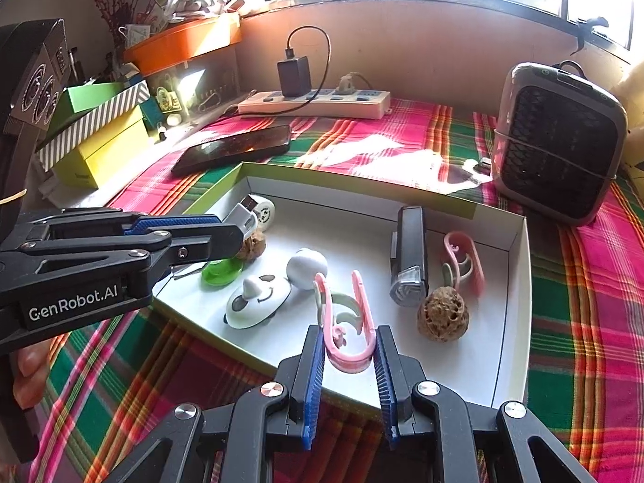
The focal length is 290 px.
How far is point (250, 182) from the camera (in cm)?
25.5
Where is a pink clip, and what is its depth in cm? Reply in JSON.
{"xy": [460, 249], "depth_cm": 18.3}
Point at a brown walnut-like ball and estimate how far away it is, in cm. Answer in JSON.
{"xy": [442, 314], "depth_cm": 13.8}
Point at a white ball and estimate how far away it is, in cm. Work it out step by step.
Position in the image: (307, 261)
Edge pixels: (291, 282), (321, 254)
Span in the image = √((321 − 291)² + (282 − 254)²) = 41 px
Real span ≈ 2.6 cm
Depth = focal length × real span / span in the image = 290 × 2.6 / 41 = 18.4 cm
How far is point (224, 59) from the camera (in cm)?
47.3
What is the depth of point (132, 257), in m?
0.074
